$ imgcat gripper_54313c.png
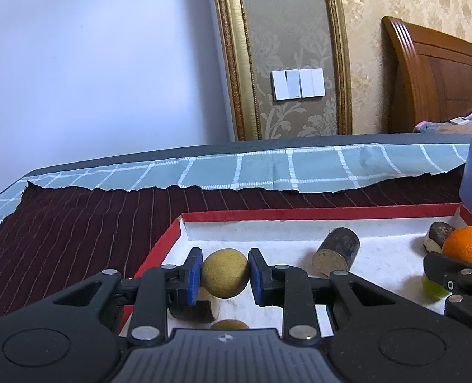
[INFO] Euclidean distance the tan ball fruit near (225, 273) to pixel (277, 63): 736 mm
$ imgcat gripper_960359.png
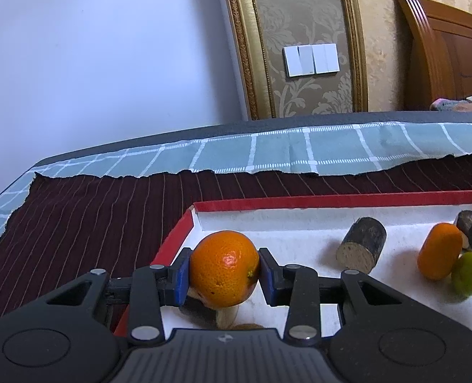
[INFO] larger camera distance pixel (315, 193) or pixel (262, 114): pixel (262, 114)
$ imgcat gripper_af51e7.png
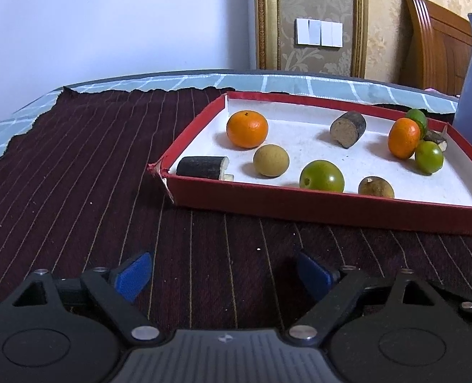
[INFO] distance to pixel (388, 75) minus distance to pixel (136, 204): 696 mm
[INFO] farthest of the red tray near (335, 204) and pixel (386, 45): pixel (386, 45)
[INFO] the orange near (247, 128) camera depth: 259 mm
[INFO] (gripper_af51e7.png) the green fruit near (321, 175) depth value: 185 mm
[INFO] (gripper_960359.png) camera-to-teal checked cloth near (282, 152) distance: 404 mm
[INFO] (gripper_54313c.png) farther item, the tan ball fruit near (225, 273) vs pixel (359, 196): pixel (359, 196)
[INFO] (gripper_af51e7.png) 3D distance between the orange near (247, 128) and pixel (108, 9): 821 mm
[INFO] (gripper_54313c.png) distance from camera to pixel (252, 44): 685 mm
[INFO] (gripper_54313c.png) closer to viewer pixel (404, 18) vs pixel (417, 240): pixel (417, 240)
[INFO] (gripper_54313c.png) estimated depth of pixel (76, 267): 259 mm
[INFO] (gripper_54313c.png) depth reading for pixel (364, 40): 785 mm
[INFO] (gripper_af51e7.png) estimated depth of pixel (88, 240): 177 mm
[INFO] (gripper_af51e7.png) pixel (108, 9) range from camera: 681 mm
